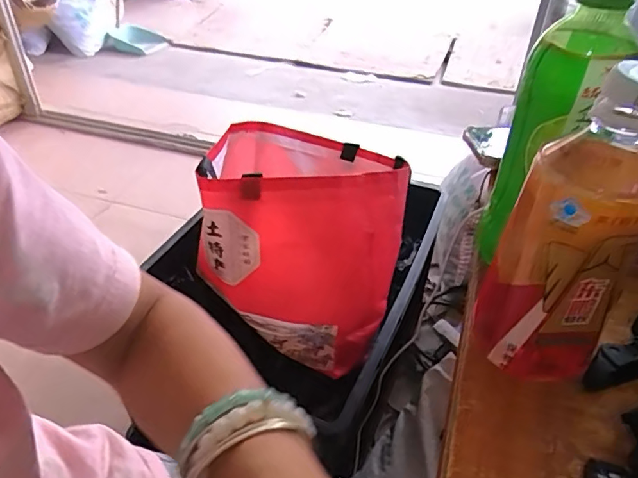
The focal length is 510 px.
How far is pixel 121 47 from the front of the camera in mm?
2543

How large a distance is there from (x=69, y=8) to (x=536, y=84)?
8.758 feet

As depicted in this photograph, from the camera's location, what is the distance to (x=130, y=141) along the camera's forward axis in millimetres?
1850

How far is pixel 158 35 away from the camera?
2.62m

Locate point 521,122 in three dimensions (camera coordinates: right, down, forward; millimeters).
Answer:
(140, -81, 360)

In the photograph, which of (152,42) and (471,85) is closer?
(471,85)

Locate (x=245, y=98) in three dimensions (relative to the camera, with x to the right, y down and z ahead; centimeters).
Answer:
(-31.7, -60.5, 220.5)

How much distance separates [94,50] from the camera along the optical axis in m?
2.50

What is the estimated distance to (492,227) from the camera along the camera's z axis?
15.51 inches

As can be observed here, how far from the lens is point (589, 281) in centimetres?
27.3

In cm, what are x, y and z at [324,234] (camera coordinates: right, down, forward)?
(0.7, -0.5, 65.4)

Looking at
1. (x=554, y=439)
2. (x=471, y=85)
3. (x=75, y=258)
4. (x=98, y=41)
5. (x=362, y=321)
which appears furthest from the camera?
(x=98, y=41)

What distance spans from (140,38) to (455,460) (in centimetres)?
278.6

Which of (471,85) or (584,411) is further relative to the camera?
(471,85)

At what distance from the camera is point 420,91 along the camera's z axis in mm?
2150

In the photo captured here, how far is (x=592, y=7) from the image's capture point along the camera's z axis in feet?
0.97

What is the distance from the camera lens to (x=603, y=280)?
0.890 feet

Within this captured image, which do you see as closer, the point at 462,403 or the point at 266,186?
the point at 462,403

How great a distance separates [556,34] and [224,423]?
0.31 m

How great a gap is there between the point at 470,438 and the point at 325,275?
0.39m

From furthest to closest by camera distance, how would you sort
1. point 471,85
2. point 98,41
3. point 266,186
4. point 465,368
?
point 98,41
point 471,85
point 266,186
point 465,368

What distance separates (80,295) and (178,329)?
55 mm

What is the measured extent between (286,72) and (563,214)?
2.32m
